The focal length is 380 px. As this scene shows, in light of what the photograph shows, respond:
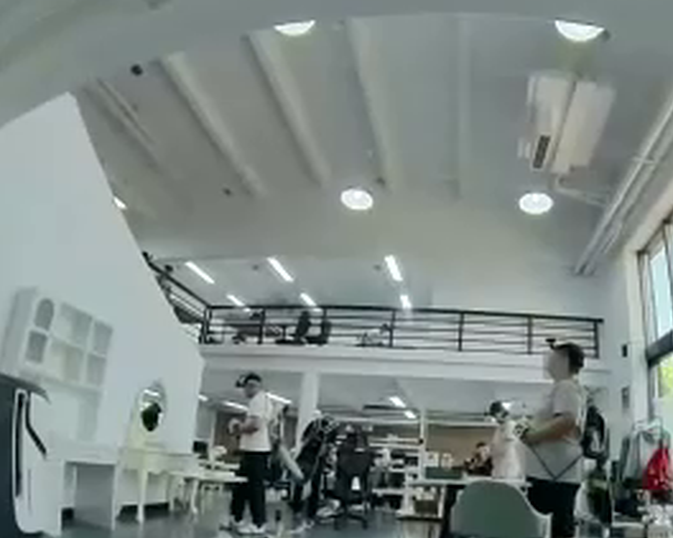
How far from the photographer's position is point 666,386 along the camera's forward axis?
12.107 ft

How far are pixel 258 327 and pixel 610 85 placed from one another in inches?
278.12

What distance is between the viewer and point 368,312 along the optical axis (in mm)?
7738

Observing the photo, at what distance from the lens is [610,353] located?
527.2 cm

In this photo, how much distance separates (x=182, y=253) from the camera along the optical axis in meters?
9.052

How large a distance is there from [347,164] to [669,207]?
224.15 inches

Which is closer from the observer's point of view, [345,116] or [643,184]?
[643,184]

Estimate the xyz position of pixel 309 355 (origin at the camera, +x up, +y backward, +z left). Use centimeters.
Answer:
(-155.2, -720.1, 52.7)

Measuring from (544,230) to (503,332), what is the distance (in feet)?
7.455

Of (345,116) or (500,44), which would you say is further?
(345,116)

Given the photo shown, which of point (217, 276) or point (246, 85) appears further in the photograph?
point (217, 276)

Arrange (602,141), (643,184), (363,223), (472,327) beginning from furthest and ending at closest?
(363,223) → (472,327) → (602,141) → (643,184)

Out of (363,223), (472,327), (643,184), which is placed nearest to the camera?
(643,184)

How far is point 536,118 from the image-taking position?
4.617 metres

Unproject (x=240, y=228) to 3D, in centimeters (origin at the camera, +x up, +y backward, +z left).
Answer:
(87.8, -879.9, 200.8)

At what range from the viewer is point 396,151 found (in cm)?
720.6

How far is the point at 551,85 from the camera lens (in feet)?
13.956

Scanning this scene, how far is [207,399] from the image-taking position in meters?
7.787

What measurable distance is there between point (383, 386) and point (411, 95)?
5.117m

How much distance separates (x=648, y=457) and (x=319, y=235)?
23.298 ft

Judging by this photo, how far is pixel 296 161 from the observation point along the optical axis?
8.118 metres

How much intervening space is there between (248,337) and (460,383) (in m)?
4.343

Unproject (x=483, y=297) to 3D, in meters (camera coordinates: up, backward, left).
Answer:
(-0.439, -6.908, -2.681)
